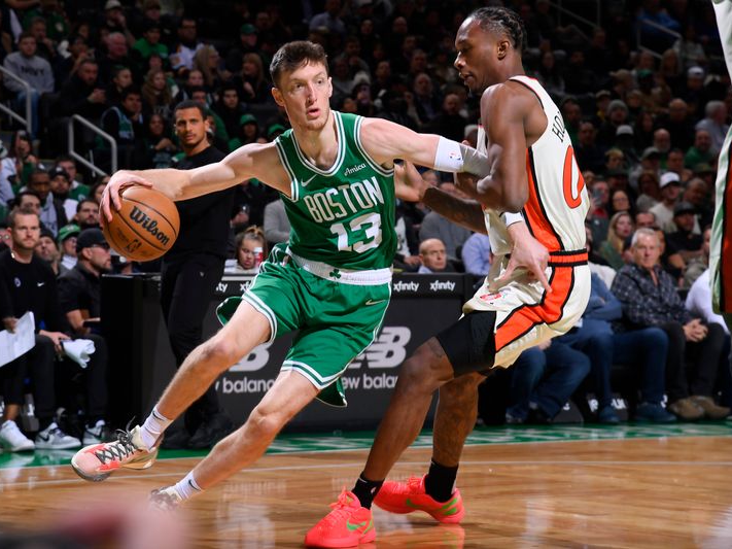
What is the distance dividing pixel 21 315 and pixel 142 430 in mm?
3858

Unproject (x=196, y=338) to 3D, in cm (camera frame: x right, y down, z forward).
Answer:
(-110, 41, 759)

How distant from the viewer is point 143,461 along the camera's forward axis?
472 cm

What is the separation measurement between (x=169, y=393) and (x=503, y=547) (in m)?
1.41

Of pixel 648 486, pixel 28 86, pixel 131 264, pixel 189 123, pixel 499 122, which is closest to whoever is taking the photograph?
pixel 499 122

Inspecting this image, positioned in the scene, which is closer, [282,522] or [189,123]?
[282,522]

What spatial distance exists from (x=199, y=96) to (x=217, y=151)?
538 centimetres

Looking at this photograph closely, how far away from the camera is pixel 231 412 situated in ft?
28.1

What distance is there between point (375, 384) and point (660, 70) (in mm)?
11068

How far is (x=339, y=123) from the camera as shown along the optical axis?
469 cm

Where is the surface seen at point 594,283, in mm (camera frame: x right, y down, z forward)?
(2035, 82, 10453)

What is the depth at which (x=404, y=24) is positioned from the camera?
1647 cm

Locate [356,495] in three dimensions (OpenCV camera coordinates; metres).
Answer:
(-0.04, 0.86, 4.58)

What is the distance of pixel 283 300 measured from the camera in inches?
182

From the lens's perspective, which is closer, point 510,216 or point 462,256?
point 510,216

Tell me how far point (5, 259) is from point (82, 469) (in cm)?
412

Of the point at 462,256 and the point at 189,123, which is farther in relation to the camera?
the point at 462,256

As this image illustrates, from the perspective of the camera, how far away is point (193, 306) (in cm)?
750

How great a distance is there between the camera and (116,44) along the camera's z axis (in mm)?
13362

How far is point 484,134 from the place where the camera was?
15.7 ft

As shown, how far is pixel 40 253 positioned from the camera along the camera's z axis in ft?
28.9

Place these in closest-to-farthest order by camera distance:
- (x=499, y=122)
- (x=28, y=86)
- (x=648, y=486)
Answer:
(x=499, y=122) < (x=648, y=486) < (x=28, y=86)

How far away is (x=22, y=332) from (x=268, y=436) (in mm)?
4105
